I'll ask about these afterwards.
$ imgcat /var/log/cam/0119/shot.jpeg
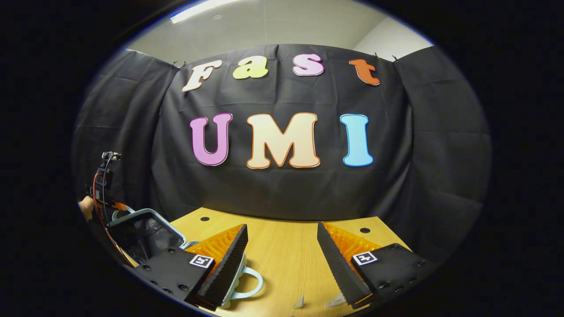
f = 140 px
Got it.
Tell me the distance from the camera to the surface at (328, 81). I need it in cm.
63.1
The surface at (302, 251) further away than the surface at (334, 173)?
No
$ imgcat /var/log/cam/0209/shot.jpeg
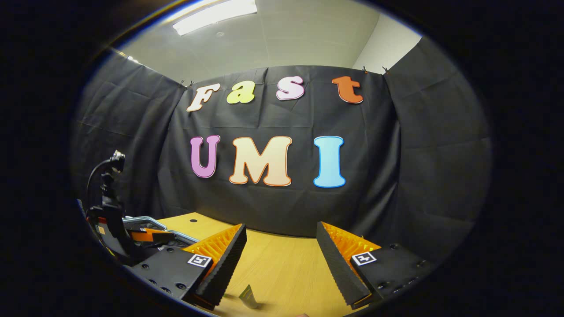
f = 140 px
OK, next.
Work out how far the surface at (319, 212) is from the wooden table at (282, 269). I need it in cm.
37.8
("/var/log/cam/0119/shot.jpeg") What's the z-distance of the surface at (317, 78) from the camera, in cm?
63.6
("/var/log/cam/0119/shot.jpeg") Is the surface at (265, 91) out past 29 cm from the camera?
Yes
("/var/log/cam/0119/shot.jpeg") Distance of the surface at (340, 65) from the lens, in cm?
61.5
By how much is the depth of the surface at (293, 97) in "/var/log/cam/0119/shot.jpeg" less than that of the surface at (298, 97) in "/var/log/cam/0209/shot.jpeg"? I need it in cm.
12.7
